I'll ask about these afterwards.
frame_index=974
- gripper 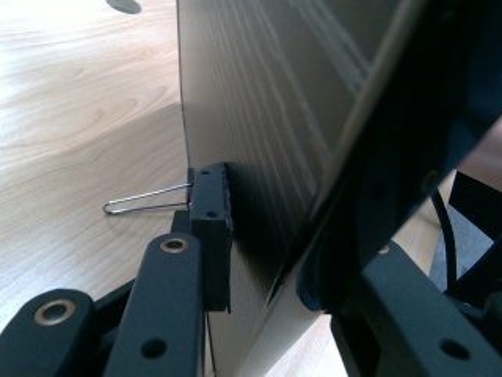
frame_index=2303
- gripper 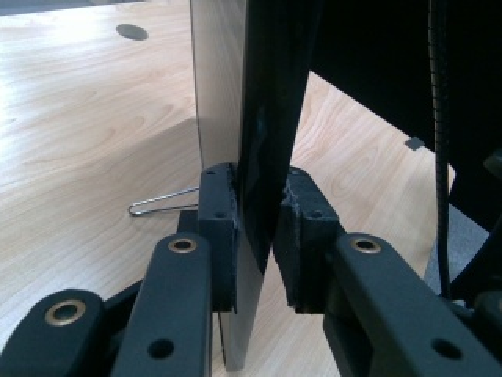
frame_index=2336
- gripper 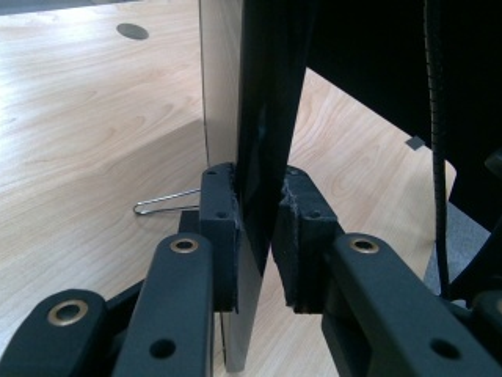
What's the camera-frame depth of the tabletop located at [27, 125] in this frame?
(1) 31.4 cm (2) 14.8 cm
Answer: (1) 31.4 cm
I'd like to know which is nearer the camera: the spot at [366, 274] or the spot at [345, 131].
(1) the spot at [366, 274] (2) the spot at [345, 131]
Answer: (1) the spot at [366, 274]
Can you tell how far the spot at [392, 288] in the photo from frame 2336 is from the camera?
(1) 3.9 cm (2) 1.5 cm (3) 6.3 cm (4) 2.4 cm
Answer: (3) 6.3 cm
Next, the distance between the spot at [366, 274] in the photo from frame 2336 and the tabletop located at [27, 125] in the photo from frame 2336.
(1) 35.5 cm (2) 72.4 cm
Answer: (1) 35.5 cm
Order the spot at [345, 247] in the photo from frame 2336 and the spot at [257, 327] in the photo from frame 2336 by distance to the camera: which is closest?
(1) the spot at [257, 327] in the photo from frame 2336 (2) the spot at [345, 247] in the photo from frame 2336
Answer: (2) the spot at [345, 247] in the photo from frame 2336
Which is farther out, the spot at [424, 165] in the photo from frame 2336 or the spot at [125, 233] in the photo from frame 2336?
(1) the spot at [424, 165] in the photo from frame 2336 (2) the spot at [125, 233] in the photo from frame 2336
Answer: (1) the spot at [424, 165] in the photo from frame 2336
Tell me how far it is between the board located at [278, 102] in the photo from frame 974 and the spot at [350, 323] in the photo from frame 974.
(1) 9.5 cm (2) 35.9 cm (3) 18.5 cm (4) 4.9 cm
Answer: (4) 4.9 cm
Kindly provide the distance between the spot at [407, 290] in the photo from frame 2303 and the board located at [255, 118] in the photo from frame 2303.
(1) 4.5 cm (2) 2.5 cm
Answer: (1) 4.5 cm
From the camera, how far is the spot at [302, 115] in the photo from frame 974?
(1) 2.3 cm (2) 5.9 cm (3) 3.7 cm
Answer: (2) 5.9 cm
